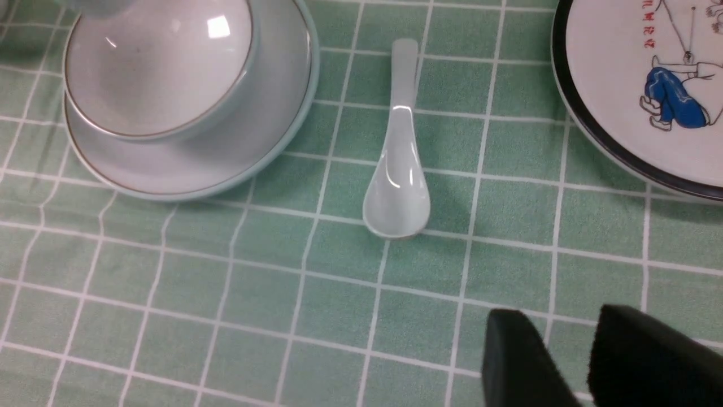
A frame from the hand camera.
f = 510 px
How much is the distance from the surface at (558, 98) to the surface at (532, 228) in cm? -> 8.4 centimetres
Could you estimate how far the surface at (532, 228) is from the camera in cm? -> 29.5 centimetres
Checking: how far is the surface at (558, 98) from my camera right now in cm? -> 31.3 centimetres
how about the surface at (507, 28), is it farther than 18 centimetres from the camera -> Yes
